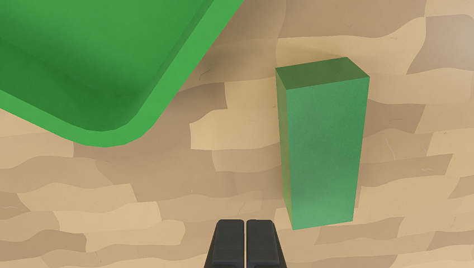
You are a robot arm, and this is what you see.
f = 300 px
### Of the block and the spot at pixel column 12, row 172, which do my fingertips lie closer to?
The block.

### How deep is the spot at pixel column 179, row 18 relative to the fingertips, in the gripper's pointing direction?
About 2.4 centimeters.

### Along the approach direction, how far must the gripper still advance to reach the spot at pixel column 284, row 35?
About 3.5 centimeters.

